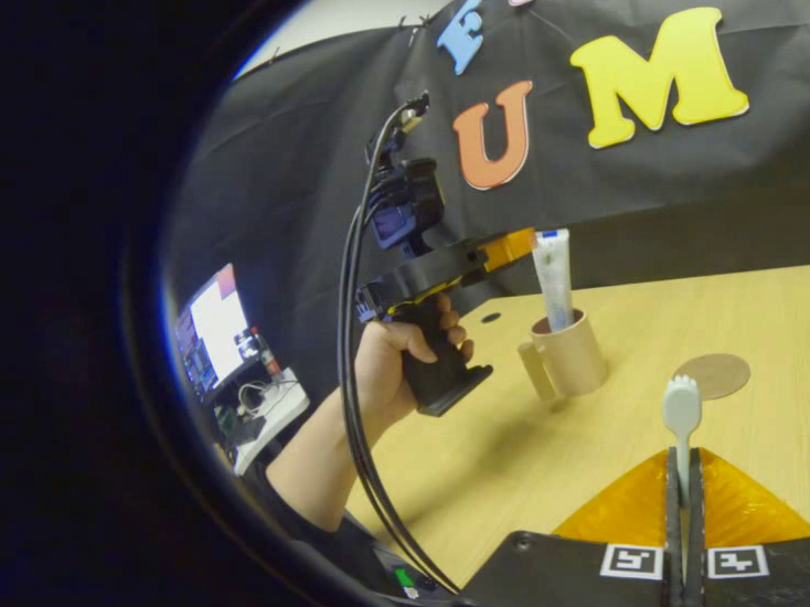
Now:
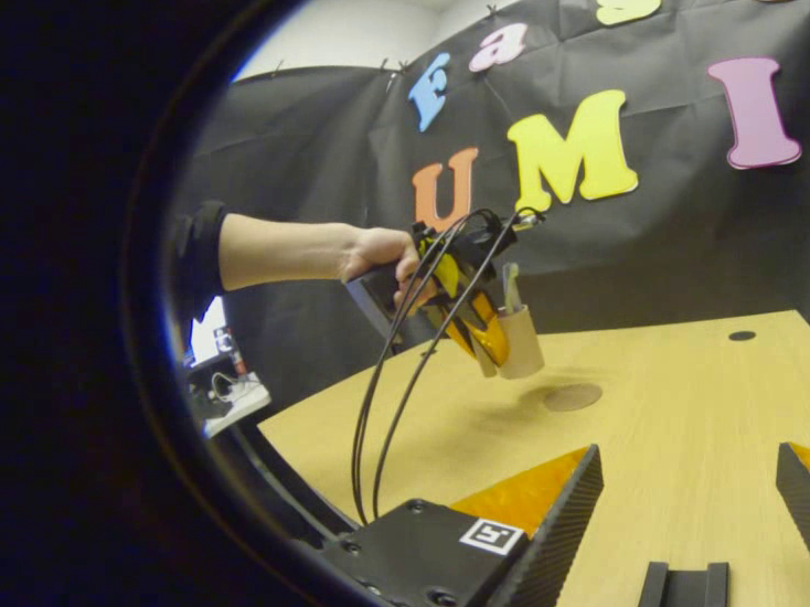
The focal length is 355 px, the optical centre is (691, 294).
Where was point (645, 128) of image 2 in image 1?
[750, 47]
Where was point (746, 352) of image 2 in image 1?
out of view
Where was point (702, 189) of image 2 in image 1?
out of view
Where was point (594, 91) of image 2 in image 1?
[678, 8]
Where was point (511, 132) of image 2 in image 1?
[575, 58]
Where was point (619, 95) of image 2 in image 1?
[713, 12]
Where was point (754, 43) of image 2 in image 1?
out of view
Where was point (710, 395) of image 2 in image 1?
out of view
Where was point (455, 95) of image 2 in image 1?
[494, 32]
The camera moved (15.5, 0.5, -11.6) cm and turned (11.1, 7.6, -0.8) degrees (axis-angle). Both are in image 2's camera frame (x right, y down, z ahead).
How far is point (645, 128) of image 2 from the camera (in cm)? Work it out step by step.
Match in image 1: (750, 47)
Lens distortion: too large to triangulate
Estimated depth: about 73.8 cm
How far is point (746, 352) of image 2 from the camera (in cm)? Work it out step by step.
Match in image 1: out of view, so can't triangulate
Estimated depth: about 60.2 cm
